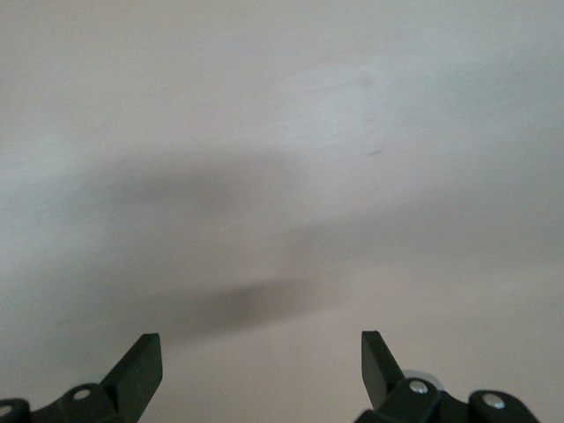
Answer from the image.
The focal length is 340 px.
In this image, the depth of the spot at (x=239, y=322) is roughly 0.250 m.
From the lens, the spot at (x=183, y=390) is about 0.258 m away.
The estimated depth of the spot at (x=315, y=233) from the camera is 0.242 m.
